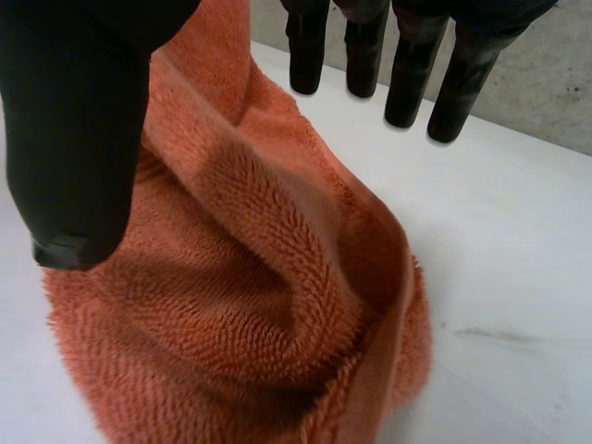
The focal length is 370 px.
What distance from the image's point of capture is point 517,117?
56.3 cm

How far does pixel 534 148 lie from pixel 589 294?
33.5 cm

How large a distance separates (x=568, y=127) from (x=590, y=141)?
0.113 ft

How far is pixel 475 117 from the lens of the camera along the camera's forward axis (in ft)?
1.958

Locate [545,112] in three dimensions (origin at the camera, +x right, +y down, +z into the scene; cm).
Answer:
(37.7, -15.9, 53.9)

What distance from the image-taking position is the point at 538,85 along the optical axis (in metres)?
0.533

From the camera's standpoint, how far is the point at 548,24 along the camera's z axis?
0.505 m

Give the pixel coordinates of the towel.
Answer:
[260,296]

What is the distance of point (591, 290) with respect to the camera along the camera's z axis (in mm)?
223

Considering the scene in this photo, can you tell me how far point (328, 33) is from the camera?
2.296ft

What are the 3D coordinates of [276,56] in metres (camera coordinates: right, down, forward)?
(-0.032, -0.315, 0.707)

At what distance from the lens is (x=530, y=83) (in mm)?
539

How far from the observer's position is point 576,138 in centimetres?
52.6
